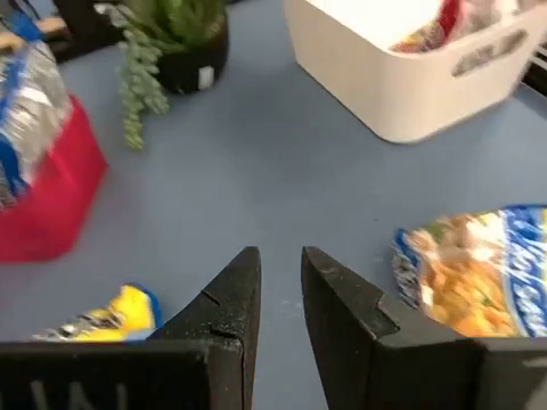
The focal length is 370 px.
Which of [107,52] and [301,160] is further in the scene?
[107,52]

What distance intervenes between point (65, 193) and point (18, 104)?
0.269 ft

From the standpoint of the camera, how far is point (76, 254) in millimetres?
274

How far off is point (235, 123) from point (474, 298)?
0.24 meters

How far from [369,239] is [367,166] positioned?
0.216 feet

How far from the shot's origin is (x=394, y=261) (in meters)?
0.23

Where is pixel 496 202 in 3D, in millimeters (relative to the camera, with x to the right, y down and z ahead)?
(147, -2, 253)

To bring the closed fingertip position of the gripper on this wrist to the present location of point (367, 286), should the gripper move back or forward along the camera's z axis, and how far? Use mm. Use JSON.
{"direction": "back", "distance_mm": 30}

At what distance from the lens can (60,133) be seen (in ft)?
0.86

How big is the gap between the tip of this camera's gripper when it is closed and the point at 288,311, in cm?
12.4

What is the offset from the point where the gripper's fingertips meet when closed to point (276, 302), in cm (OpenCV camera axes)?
(-0.3, 4.2, 12.0)

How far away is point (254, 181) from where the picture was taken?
0.29m

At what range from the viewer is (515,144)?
0.924ft

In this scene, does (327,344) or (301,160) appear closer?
(327,344)

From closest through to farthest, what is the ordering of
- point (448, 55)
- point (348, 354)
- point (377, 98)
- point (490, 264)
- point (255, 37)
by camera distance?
point (348, 354) → point (490, 264) → point (448, 55) → point (377, 98) → point (255, 37)

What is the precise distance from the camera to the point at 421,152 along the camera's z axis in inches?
11.42

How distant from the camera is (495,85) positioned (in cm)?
28.6

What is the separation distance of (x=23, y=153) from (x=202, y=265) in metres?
0.13

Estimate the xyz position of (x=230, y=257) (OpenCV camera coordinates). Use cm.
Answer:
(-3.0, 3.6, 25.4)

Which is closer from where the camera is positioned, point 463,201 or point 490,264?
point 490,264

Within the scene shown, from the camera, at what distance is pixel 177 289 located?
0.799 feet

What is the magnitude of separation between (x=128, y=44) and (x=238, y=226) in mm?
211

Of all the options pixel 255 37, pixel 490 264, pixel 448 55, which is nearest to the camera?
pixel 490 264

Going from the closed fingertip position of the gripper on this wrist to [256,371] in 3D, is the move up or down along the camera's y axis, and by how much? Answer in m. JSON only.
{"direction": "down", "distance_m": 0.075}

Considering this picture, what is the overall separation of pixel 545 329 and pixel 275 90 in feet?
0.93

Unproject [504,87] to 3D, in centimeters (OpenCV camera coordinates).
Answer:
(17.7, -9.1, 29.4)

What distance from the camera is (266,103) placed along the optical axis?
35.5 centimetres
